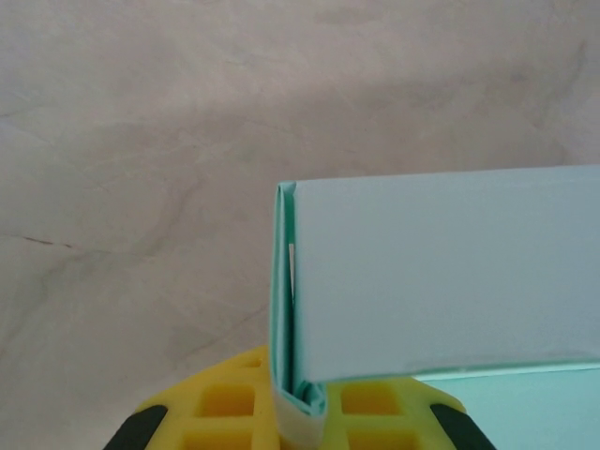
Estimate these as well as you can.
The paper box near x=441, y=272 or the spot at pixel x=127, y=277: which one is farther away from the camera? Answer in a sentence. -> Between the paper box near x=441, y=272 and the spot at pixel x=127, y=277, the object deeper in the scene is the spot at pixel x=127, y=277.
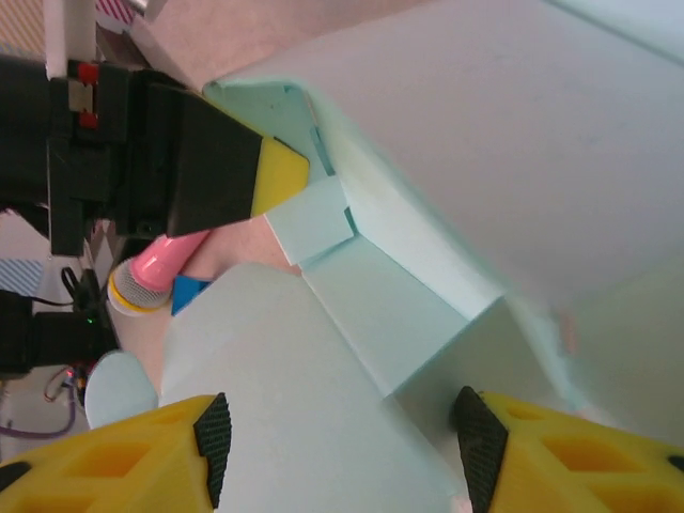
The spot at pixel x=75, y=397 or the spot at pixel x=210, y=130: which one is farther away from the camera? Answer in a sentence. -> Between the spot at pixel x=75, y=397 and the spot at pixel x=210, y=130, the object deeper in the scene is the spot at pixel x=75, y=397.
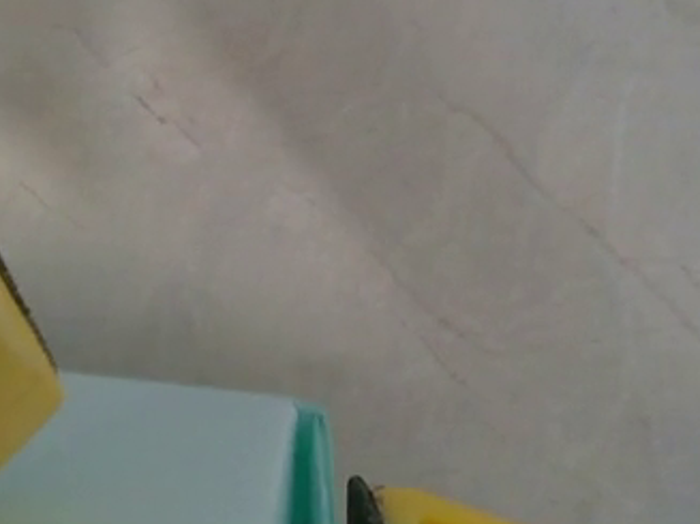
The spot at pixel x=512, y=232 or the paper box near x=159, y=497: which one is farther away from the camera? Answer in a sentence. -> Between the spot at pixel x=512, y=232 and the paper box near x=159, y=497, the object deeper in the scene is the spot at pixel x=512, y=232.
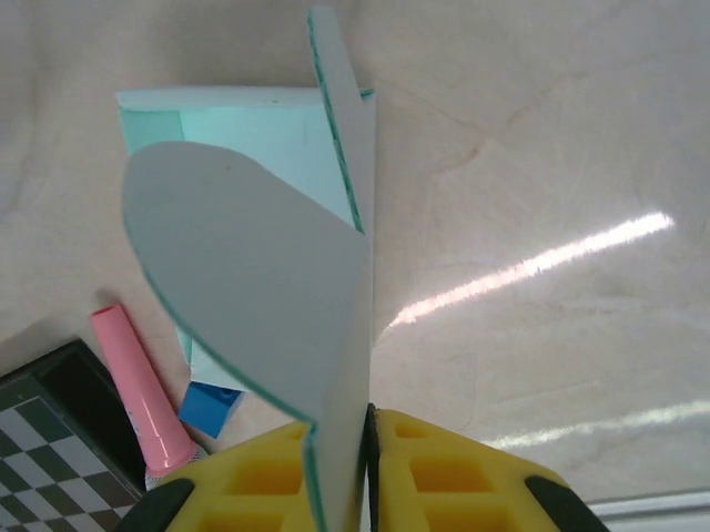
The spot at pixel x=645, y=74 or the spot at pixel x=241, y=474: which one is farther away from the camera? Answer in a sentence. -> Between the spot at pixel x=645, y=74 and the spot at pixel x=241, y=474, the object deeper in the scene is the spot at pixel x=645, y=74.
